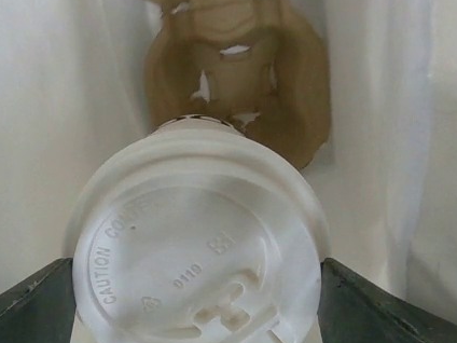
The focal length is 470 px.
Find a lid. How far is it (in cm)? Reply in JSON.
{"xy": [198, 228], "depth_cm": 13.2}
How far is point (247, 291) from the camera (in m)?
0.139
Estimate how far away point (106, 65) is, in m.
0.240
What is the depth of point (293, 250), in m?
0.133
